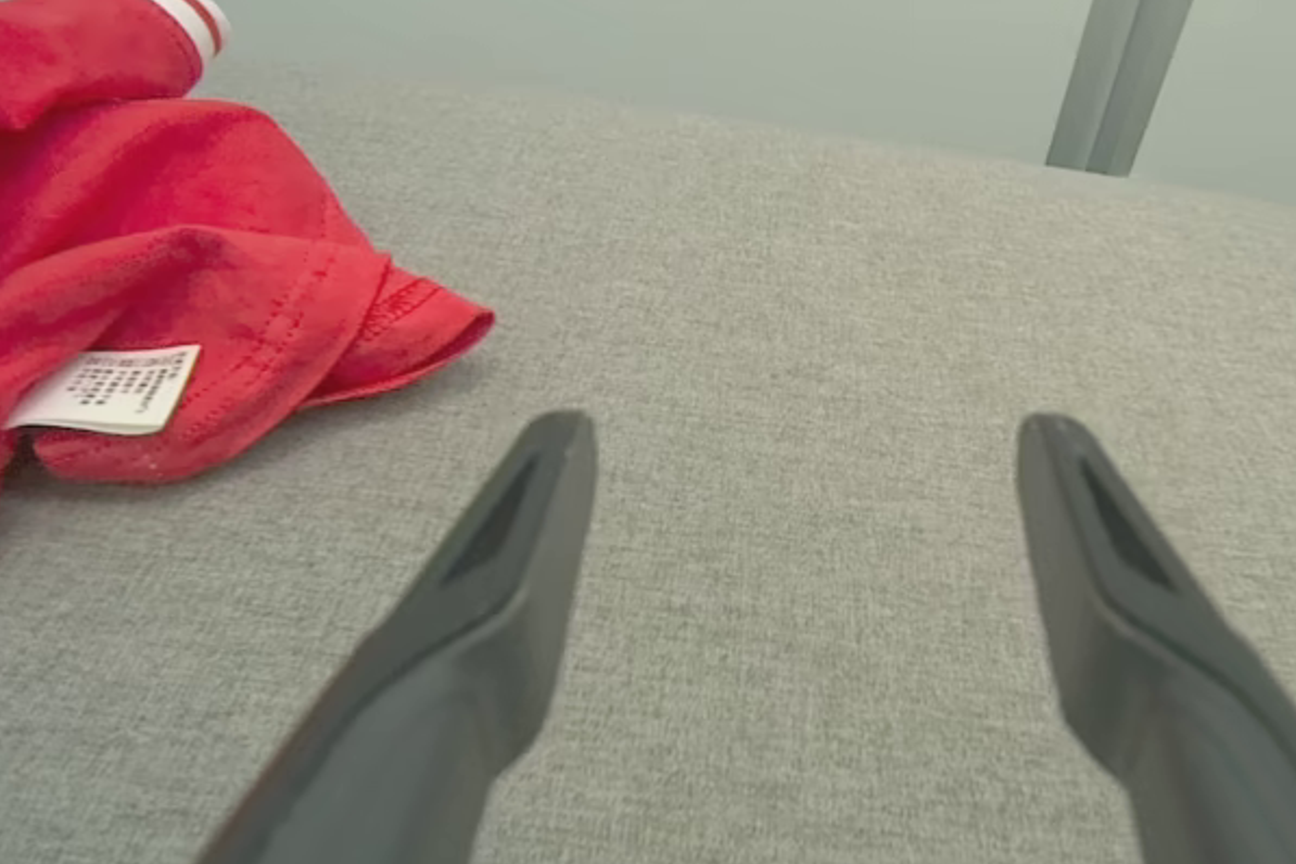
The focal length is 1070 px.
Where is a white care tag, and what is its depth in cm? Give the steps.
Pixel: (111, 394)
Edges: (25, 399), (183, 389)
Span in the image = sqrt((183 - 25)^2 + (399 - 389)^2) = 158 px
Actual span ≈ 2.9 cm
Depth = focal length * actual span / span in the image = 1070 * 2.9 / 158 = 19.6 cm
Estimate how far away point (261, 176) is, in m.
0.274
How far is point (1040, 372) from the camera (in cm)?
29.6
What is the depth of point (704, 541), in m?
0.230
